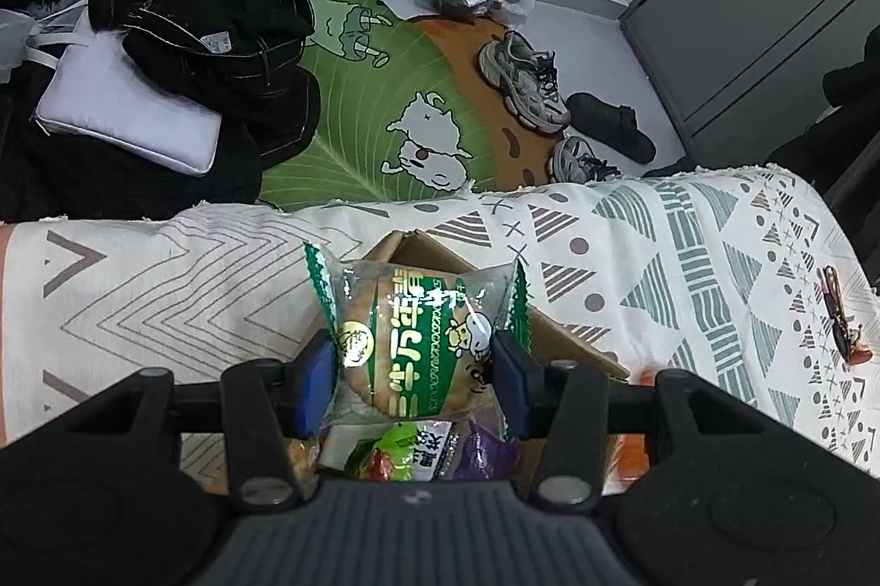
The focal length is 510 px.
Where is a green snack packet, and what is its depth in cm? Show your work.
Location: (411, 330)
Edges: (415, 268), (420, 418)
Size in the image = √((420 - 415)² + (418 - 268)²) = 150 px
Real size ≈ 4.5 cm
Depth = focal length × real size / size in the image = 510 × 4.5 / 150 = 15.3 cm
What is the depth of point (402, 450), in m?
0.23
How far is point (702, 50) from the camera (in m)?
1.27
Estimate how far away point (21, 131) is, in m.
0.55
